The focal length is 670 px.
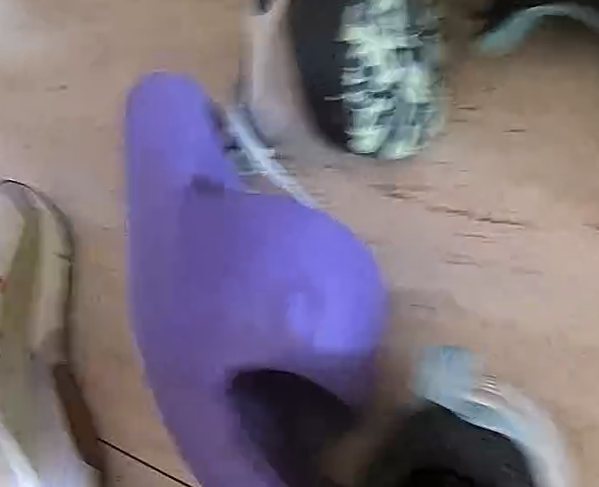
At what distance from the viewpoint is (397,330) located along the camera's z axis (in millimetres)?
275

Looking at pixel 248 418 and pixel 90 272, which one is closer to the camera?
pixel 248 418

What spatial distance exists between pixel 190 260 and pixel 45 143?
27.1 centimetres

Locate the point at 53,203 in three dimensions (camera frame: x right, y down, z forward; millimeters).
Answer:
(-166, -31, 427)

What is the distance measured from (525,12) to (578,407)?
6.76 inches

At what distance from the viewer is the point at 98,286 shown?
0.38 metres

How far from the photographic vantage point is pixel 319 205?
314 mm

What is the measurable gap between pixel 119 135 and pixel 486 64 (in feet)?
0.76

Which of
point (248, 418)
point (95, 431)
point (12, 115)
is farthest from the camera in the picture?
point (12, 115)

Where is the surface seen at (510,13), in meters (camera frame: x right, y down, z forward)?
(0.090, -0.106, 0.277)

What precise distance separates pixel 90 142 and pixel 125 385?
6.69 inches

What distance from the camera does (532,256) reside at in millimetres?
255

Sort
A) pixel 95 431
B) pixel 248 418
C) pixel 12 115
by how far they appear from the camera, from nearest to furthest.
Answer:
pixel 248 418 → pixel 95 431 → pixel 12 115

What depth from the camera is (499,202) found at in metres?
0.27

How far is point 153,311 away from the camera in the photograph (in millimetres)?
237

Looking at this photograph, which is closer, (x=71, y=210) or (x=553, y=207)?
(x=553, y=207)

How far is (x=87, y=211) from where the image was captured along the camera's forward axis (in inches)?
15.83

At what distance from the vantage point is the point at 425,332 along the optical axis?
0.27 meters

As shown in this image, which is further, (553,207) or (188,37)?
(188,37)

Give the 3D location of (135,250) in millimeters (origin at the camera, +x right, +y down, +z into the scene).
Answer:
(-63, 1, 251)

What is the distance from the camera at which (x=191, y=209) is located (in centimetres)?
25.2

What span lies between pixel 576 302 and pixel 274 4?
0.18 metres

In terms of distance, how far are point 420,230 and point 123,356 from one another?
17.4cm
